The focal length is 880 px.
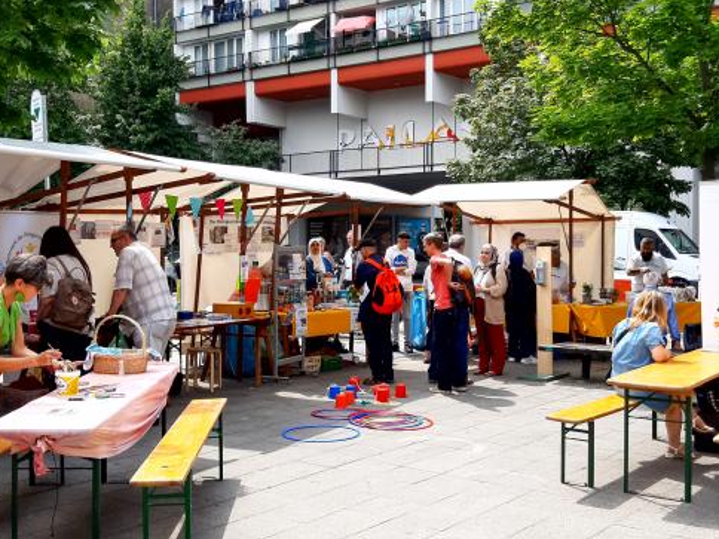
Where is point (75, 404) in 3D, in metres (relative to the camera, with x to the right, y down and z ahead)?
(-1.61, 0.77, 5.03)

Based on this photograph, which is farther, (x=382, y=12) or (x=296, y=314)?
(x=382, y=12)

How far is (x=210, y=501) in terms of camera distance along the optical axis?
6.00 metres

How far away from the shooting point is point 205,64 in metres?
38.4

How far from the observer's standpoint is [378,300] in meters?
10.3

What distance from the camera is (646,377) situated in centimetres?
610

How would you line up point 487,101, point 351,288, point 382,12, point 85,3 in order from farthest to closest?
point 382,12 > point 487,101 > point 351,288 > point 85,3

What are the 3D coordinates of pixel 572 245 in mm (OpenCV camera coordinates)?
(3332, -372, 13628)

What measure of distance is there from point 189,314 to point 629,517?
6.81m

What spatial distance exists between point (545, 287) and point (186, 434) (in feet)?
21.7

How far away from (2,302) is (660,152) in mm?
18845

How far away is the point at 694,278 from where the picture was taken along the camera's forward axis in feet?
62.6

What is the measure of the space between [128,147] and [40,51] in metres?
19.9

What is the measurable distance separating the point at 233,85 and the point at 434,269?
2813cm

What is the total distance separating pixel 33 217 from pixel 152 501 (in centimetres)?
541

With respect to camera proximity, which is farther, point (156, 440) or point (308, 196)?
point (308, 196)

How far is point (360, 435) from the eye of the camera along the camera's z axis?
801 centimetres

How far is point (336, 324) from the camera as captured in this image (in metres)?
11.9

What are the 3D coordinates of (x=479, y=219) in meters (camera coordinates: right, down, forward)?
(2.05, -0.86, 14.98)

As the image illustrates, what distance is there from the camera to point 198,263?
12.5 m

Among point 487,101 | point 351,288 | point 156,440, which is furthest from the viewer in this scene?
point 487,101

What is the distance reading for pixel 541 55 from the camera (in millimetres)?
16194

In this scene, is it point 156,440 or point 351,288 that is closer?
point 156,440
